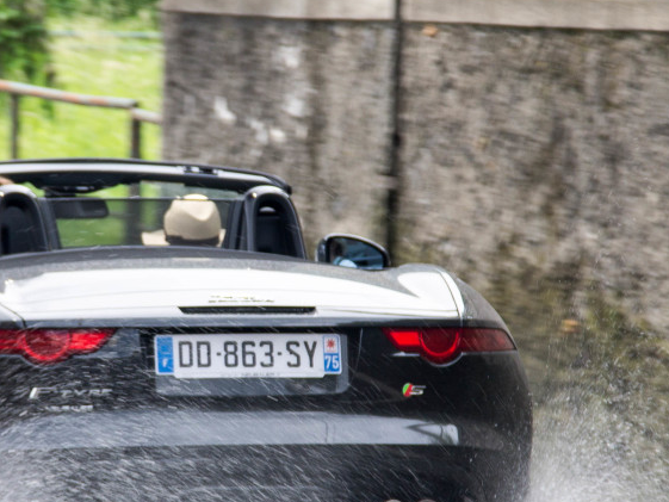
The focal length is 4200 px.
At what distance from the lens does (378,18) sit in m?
19.1

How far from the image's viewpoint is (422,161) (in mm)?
18780

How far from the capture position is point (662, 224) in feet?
53.3

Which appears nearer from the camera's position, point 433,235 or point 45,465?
point 45,465

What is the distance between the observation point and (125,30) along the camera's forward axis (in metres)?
38.7

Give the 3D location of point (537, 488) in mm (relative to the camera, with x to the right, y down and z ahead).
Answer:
(816, 956, 16974)

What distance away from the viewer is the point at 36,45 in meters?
35.9

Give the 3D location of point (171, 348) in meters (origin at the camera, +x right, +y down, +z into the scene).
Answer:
(-0.43, 0.26, 11.01)

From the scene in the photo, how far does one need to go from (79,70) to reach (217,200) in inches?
851

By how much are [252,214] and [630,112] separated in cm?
393

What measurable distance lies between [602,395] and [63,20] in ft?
77.5

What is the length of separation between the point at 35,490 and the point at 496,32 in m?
7.33

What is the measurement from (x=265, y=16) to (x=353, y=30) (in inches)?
46.5

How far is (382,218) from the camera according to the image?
62.9 feet

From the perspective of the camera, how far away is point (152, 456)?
35.6ft

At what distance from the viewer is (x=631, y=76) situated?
16652 millimetres

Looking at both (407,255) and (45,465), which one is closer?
(45,465)

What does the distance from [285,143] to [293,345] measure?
914 centimetres

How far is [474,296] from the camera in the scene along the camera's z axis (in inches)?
479

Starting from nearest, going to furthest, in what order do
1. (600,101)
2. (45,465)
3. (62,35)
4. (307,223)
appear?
(45,465) → (600,101) → (307,223) → (62,35)

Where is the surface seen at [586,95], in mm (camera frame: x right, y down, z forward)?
(1018, -627, 17068)

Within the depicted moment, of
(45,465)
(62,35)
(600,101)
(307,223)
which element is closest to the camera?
(45,465)
